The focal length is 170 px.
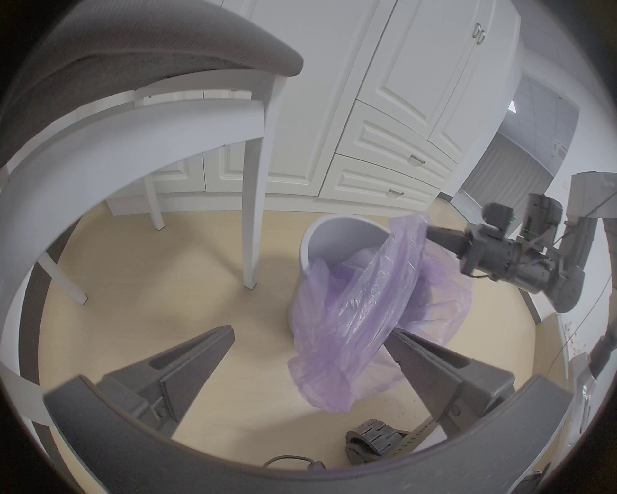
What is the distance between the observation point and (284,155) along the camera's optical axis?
18.45 inches

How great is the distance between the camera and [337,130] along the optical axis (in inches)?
17.54

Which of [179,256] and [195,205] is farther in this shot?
[195,205]

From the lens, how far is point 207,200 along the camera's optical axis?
50.6cm

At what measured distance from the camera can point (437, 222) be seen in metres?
1.18

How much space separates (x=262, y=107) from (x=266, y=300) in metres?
0.38

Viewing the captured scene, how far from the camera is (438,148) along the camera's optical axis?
57.6 centimetres

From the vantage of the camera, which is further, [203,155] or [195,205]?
[195,205]

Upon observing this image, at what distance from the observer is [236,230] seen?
1.713ft

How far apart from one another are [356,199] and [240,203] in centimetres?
47.8

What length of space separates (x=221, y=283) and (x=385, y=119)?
0.70 metres

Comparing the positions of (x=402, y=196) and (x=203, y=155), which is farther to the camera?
(x=402, y=196)

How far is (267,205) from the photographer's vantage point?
0.61 metres

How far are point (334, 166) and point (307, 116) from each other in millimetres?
199

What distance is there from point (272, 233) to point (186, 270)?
290mm

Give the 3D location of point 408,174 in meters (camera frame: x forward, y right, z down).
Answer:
(0.659, 0.463, -0.338)

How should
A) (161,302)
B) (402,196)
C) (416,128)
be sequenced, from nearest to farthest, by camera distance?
(161,302)
(416,128)
(402,196)

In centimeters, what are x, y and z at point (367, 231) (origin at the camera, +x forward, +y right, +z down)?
(32.5, 12.0, -3.2)

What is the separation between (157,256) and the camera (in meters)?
0.37

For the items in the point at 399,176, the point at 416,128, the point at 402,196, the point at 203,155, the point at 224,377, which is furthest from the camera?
the point at 402,196

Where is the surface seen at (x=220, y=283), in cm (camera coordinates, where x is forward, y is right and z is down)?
(38.8, -22.0, 9.0)

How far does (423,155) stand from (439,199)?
1.76 meters

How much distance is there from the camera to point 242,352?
11.85 inches
